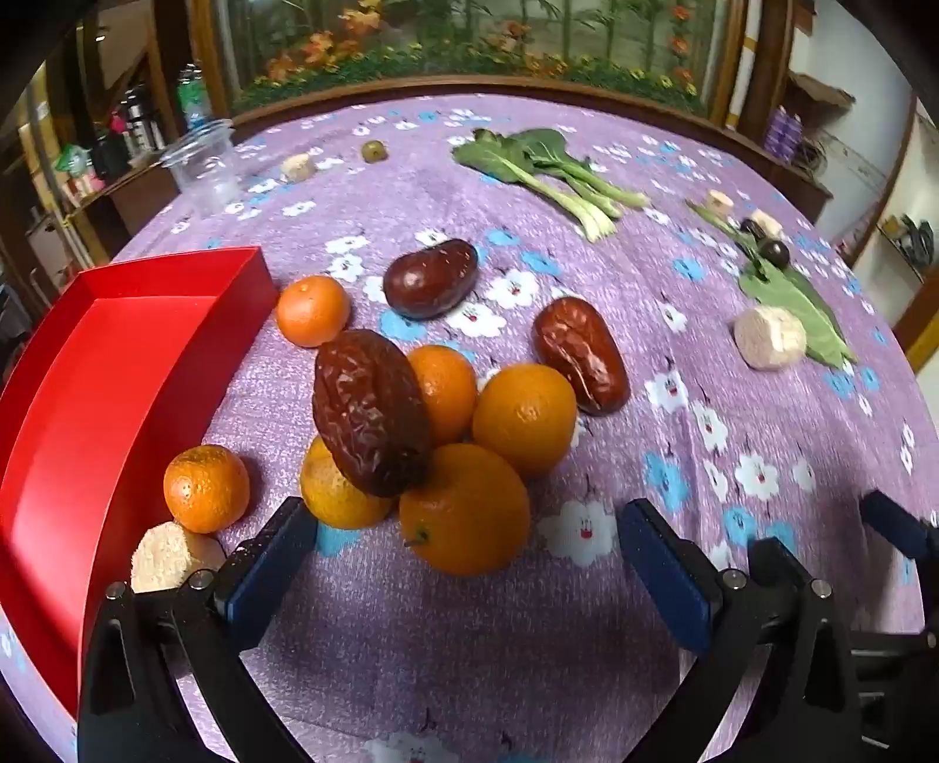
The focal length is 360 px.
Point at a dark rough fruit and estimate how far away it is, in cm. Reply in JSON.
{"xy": [370, 414], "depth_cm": 7.4}
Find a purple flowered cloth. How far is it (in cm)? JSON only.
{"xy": [382, 658], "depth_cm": 8.5}
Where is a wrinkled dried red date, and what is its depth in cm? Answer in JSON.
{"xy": [428, 282], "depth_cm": 14.3}
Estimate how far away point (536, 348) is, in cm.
13.4
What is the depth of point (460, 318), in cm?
15.9
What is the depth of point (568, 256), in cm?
18.4
